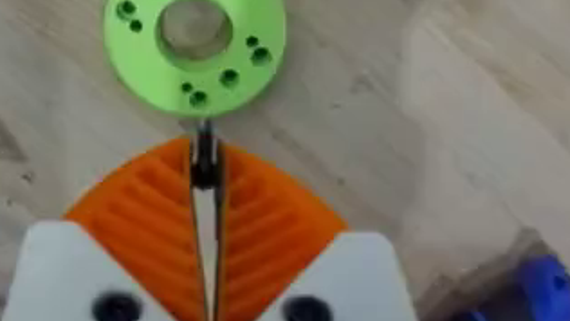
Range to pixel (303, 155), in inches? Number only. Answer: 14.3
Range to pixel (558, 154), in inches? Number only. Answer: 14.7
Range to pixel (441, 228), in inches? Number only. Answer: 15.3
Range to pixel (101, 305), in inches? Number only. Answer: 4.5
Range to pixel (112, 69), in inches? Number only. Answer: 13.2
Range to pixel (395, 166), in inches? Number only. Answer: 14.6
